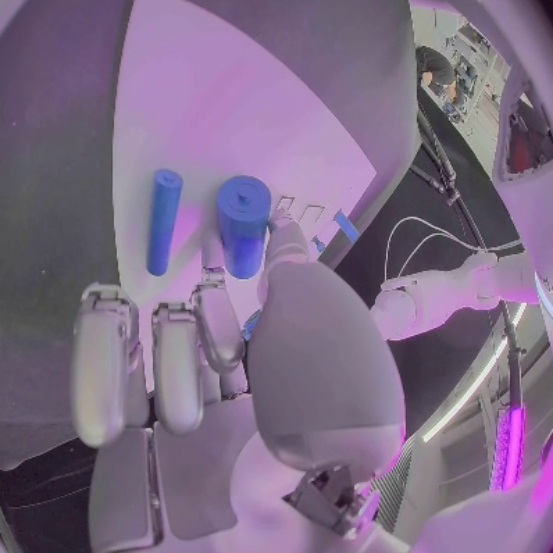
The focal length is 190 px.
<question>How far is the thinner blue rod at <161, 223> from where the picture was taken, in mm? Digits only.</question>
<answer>85</answer>
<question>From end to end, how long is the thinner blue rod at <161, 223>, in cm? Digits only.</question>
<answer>5.0</answer>
